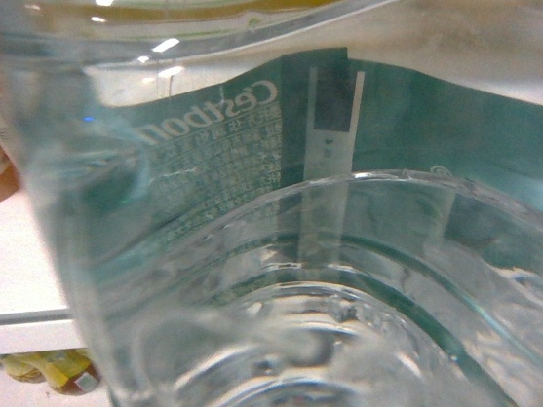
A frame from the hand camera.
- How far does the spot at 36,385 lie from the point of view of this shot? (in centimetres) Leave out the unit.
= 54.3
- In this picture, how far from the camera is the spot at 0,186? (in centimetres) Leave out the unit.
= 36.9
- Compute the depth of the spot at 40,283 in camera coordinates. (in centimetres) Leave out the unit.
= 30.5
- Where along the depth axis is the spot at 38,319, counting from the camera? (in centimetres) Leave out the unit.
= 28.6
